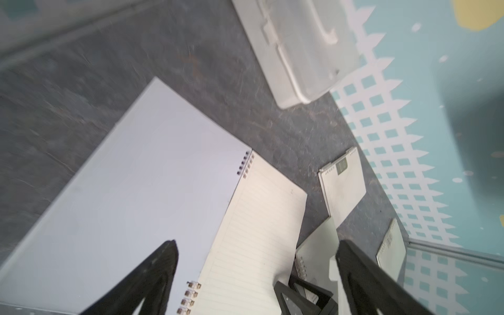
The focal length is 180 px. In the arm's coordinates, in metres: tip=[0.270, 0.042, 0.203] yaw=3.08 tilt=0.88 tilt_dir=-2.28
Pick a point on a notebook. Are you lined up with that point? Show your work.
Notebook: at (151, 189)
Spot straight below the gripper: (174, 214)
Error right in the image ≈ -0.031 m
Error up in the image ≈ 0.032 m
Image right, in the arm's axes = (cos(yaw), sin(yaw)) = (cos(3.08), sin(3.08)) = (-0.998, 0.062)
Image up, in the arm's axes = (-sin(yaw), cos(yaw)) = (-0.062, -0.998)
Move = error right × image right + error up × image up = -0.031 × (-0.998, 0.062) + 0.032 × (-0.062, -0.998) = (0.029, -0.034) m
Target = tip + move = (0.270, 0.042) + (0.029, -0.034) = (0.299, 0.008) m
Length of the move = √(0.029² + (-0.034)²) = 0.045 m
Lined up (within 0.02 m)? 0.045 ≥ 0.02, so no
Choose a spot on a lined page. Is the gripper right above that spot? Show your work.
Lined page: at (251, 256)
Spot straight below the gripper: (174, 214)
Error right in the image ≈ 0.133 m
Error up in the image ≈ -0.077 m
Image right, in the arm's axes = (cos(yaw), sin(yaw)) = (cos(3.08), sin(3.08)) = (-0.998, 0.062)
Image up, in the arm's axes = (-sin(yaw), cos(yaw)) = (-0.062, -0.998)
Move = error right × image right + error up × image up = 0.133 × (-0.998, 0.062) + (-0.077) × (-0.062, -0.998) = (-0.128, 0.085) m
Target = tip + move = (0.270, 0.042) + (-0.128, 0.085) = (0.142, 0.127) m
Length of the move = √((-0.128)² + 0.085²) = 0.154 m
Lined up (within 0.02 m)? 0.154 ≥ 0.02, so no
